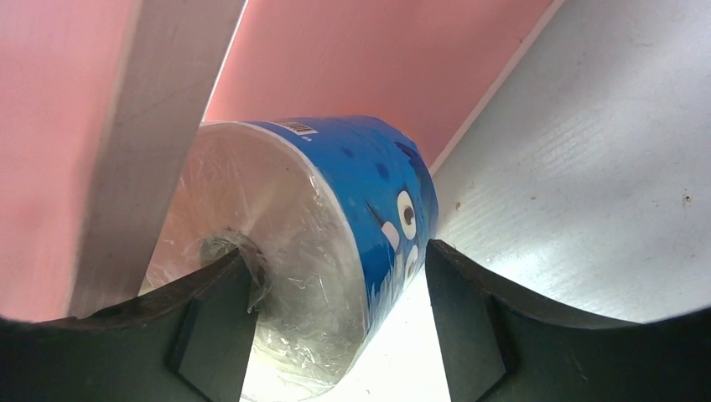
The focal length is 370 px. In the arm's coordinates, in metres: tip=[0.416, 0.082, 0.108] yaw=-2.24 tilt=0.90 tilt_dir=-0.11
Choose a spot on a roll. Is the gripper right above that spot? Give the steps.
Roll: at (304, 190)
Going straight down, the gripper lands at: (345, 245)
Offset right in the image: about 0.010 m (measured parallel to the ground, though from here the point appears left of the landing spot)
Offset up in the image: about 0.027 m
Image right, in the arm's axes = (cos(yaw), sin(yaw)) = (cos(-2.24), sin(-2.24)) = (-0.620, -0.784)
Image up, in the arm's axes = (-sin(yaw), cos(yaw)) = (0.784, -0.620)
Move = offset right * image right + offset up * image up = 0.010 * (-0.620, -0.784) + 0.027 * (0.784, -0.620) = (0.015, -0.025) m
Goal = tip + move = (0.416, 0.082) + (0.015, -0.025) = (0.431, 0.057) m
Length of the move = sqrt(0.015^2 + (-0.025)^2) = 0.029 m
Lined up (within 0.02 m)? 0.029 >= 0.02, so no
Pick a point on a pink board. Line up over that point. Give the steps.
Pink board: at (408, 62)
Going straight down, the gripper lands at: (345, 245)
Offset right in the image: about -0.008 m (measured parallel to the ground, though from here the point appears right of the landing spot)
Offset up in the image: about 0.087 m
Image right, in the arm's axes = (cos(yaw), sin(yaw)) = (cos(-2.24), sin(-2.24)) = (-0.620, -0.784)
Image up, in the arm's axes = (-sin(yaw), cos(yaw)) = (0.784, -0.620)
Move = offset right * image right + offset up * image up = -0.008 * (-0.620, -0.784) + 0.087 * (0.784, -0.620) = (0.073, -0.048) m
Goal = tip + move = (0.416, 0.082) + (0.073, -0.048) = (0.489, 0.034) m
Length of the move = sqrt(0.073^2 + (-0.048)^2) = 0.087 m
Lined up to begin with (within 0.02 m)? 0.087 >= 0.02, so no
